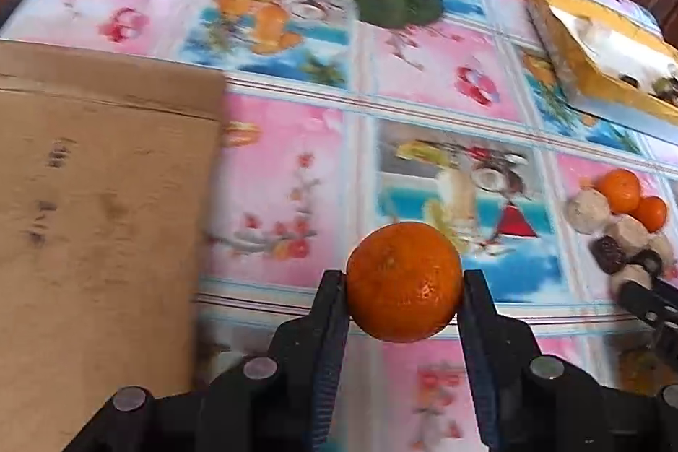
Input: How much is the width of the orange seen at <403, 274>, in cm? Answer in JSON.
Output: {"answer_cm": 3}
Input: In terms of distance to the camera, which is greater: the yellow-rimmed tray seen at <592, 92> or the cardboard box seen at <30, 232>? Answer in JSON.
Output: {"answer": "yellow-rimmed tray"}
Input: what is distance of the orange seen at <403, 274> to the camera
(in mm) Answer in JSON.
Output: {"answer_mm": 111}
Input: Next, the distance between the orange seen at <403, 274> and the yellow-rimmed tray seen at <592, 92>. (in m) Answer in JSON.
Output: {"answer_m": 0.33}
